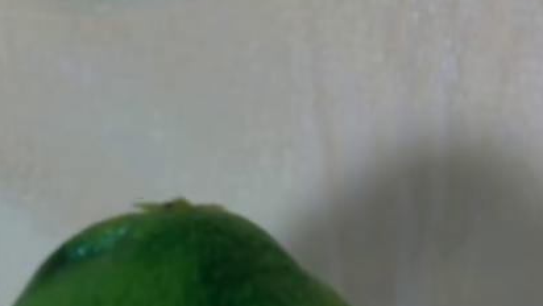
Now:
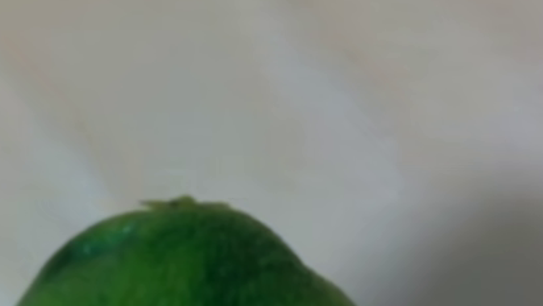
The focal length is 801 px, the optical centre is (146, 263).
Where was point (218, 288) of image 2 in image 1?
moved
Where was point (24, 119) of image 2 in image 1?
out of view
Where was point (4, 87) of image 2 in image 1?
out of view
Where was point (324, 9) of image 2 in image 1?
out of view
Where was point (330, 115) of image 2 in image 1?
out of view
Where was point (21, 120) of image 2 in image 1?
out of view
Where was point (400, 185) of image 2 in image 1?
out of view
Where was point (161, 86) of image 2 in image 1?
out of view
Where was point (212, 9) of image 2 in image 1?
out of view
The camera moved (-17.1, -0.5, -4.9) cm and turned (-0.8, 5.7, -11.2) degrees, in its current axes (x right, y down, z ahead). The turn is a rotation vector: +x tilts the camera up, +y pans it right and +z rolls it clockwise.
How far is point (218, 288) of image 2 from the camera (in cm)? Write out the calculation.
Same point in image 1: it moved, so can't triangulate
Depth ~ 8.7 cm
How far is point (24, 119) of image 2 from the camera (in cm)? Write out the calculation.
Same point in image 1: out of view, so can't triangulate
Depth ~ 22.9 cm
